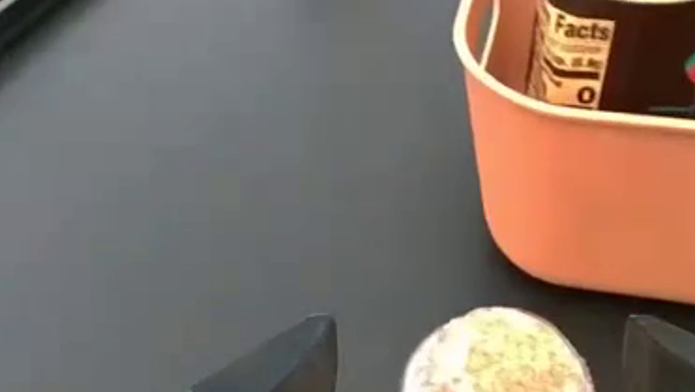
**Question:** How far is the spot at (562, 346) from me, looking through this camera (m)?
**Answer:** around 0.114 m

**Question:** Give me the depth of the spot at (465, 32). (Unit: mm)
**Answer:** around 161 mm

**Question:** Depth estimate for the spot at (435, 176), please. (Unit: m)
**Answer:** around 0.239 m

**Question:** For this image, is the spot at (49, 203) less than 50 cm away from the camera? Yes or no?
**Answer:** yes

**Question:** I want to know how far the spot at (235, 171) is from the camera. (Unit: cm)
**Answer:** around 25.6 cm

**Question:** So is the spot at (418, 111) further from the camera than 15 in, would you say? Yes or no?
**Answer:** no

